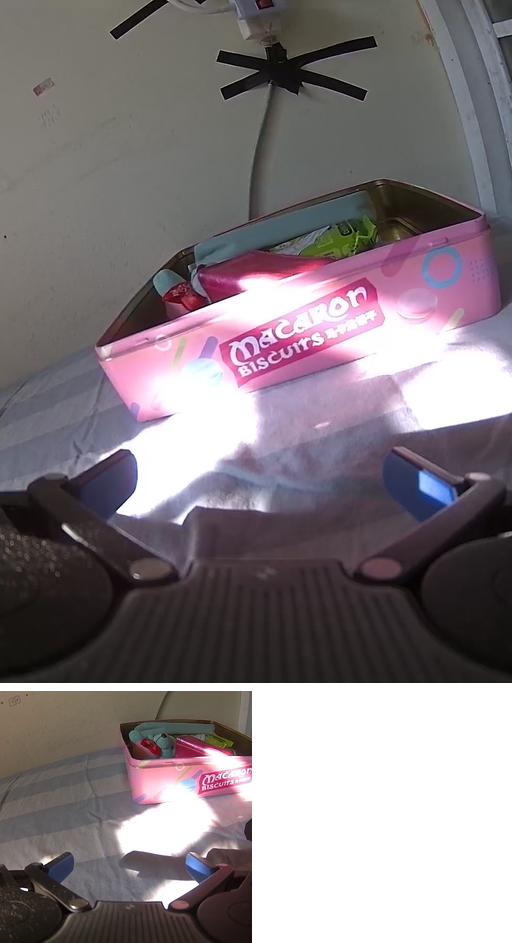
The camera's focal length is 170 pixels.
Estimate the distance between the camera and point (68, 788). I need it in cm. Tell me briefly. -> Looks like 32 cm.
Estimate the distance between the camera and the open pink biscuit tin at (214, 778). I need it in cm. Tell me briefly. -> Looks like 23 cm.
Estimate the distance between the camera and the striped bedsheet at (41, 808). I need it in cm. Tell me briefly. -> Looks like 28 cm.
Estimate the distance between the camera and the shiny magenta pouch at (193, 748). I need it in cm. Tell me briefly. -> Looks like 24 cm.
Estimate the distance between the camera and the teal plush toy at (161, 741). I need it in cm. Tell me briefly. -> Looks like 29 cm.
